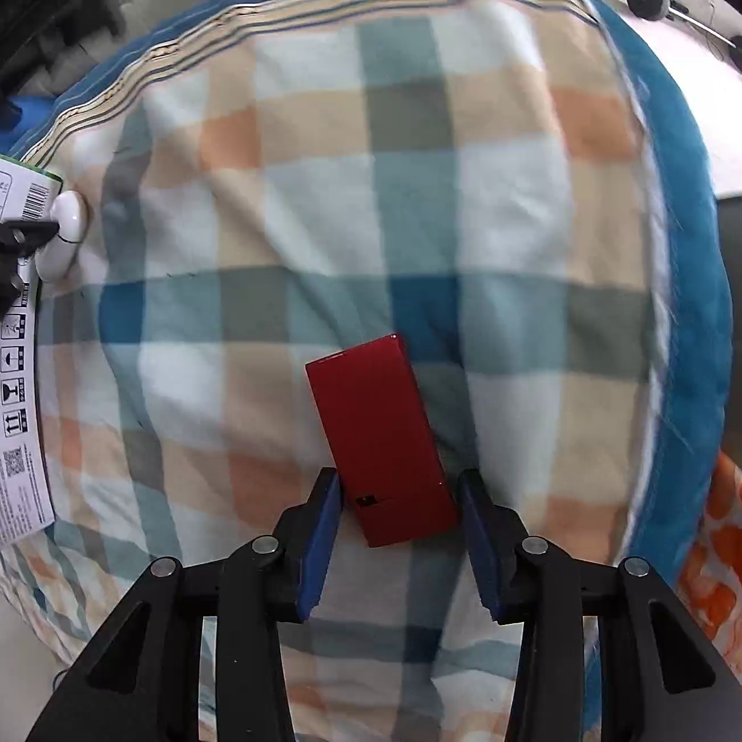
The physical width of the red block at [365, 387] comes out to 3.0 centimeters.
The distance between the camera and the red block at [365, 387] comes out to 10.2 centimeters.
